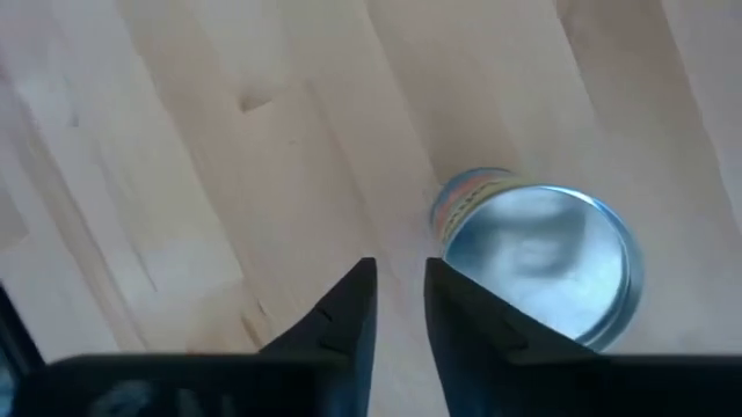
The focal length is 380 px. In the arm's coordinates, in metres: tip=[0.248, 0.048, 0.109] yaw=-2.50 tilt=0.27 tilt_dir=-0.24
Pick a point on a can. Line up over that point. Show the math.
Can: at (539, 265)
Going straight down, the gripper lands at: (422, 208)
Gap right in the image ≈ 0.043 m
Gap up in the image ≈ -0.003 m
Image right, in the arm's axes = (cos(yaw), sin(yaw)) = (cos(-2.50), sin(-2.50)) = (-0.801, -0.598)
Image up, in the arm's axes = (-sin(yaw), cos(yaw)) = (0.598, -0.801)
Move = gap right × image right + gap up × image up = 0.043 × (-0.801, -0.598) + (-0.003) × (0.598, -0.801) = (-0.036, -0.023) m
Goal = tip + move = (0.248, 0.048) + (-0.036, -0.023) = (0.212, 0.025) m
Length of the move = √((-0.036)² + (-0.023)²) = 0.043 m
Already lined up (within 0.02 m)? 0.043 ≥ 0.02, so no
